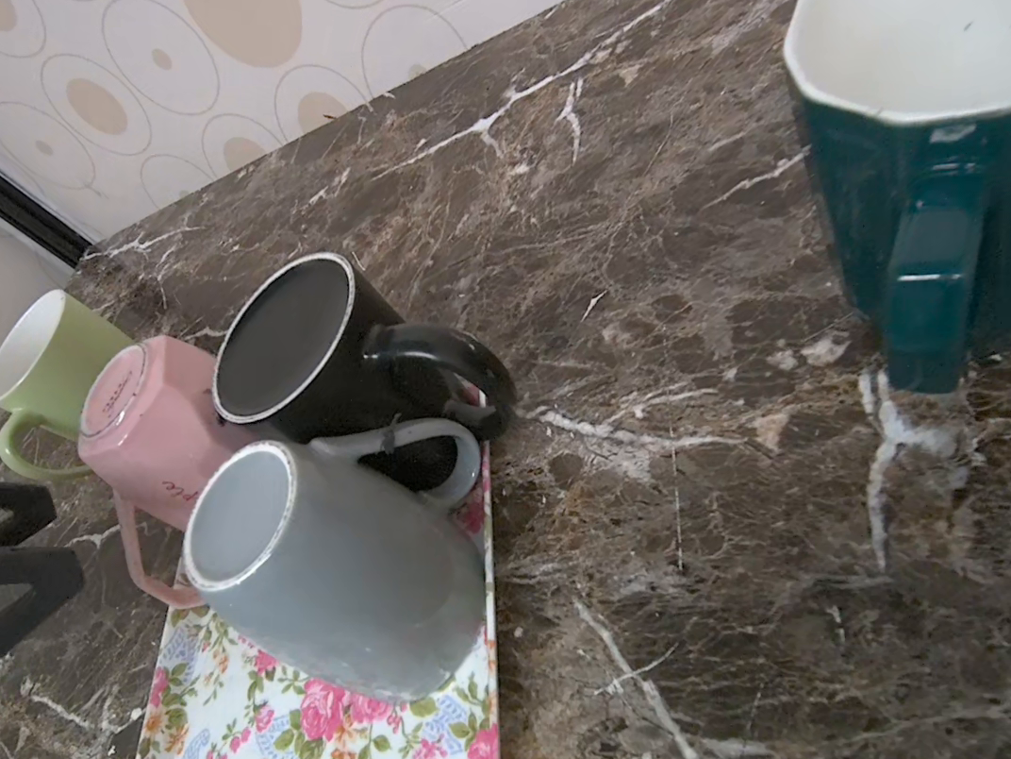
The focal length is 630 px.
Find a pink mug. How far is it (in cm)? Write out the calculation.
Position in the image: (158, 441)
Edge pixels: (126, 558), (193, 346)
Span in the image = √((193 - 126)² + (558 - 346)²) = 222 px
Physical span ≈ 10.6 cm
Depth = focal length · physical span / span in the image = 630 · 10.6 / 222 = 30.1 cm
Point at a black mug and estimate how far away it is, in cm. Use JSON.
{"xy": [328, 366], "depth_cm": 23.7}
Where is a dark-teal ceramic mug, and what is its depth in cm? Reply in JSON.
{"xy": [1002, 40], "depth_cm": 17.1}
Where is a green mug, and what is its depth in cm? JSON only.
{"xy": [58, 346], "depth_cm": 40.3}
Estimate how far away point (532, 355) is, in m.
0.322
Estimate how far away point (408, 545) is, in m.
0.235
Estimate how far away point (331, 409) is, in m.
0.244
